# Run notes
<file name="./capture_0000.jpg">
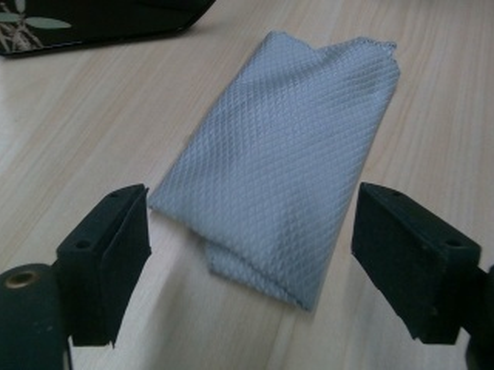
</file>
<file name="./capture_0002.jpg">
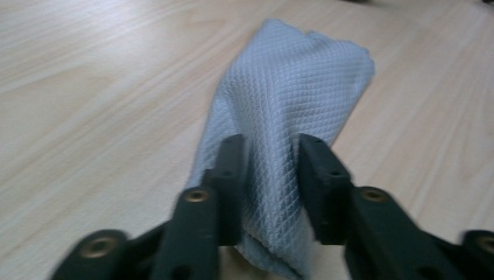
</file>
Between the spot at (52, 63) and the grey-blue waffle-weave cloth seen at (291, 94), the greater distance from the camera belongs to the spot at (52, 63).
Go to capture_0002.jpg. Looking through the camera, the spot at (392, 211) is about 6.1cm away.
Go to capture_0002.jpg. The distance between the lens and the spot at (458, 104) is 15.7cm.
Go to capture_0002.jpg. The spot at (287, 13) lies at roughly 18.1cm from the camera.
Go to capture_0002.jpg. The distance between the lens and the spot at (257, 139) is 9.9cm.
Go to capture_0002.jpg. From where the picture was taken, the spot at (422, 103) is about 15.4cm away.
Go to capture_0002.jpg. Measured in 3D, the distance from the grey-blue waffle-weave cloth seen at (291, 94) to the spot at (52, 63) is 12.9cm.
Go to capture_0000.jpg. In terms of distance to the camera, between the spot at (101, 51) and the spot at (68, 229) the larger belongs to the spot at (101, 51).
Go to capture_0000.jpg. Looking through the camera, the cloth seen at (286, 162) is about 14.5cm away.
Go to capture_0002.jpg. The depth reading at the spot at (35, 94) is 12.6cm.
